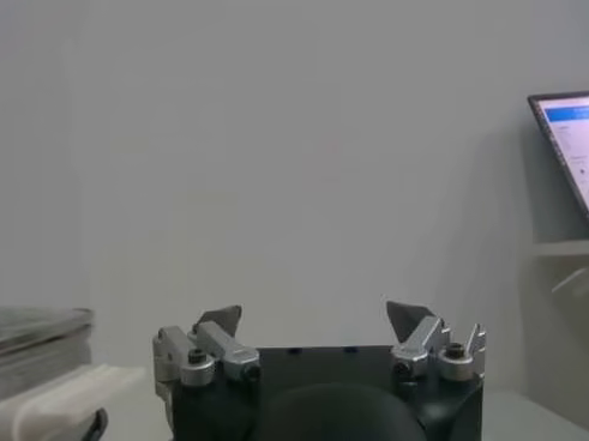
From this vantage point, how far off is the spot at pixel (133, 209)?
approximately 61.3 cm

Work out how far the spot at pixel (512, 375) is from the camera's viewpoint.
approximately 61.4 cm

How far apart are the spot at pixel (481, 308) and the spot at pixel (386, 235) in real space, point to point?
approximately 19.4 cm

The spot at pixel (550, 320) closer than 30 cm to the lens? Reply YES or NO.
NO

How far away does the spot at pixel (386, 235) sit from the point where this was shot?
approximately 62.6 cm

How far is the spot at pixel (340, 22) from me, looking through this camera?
approximately 65.1 cm

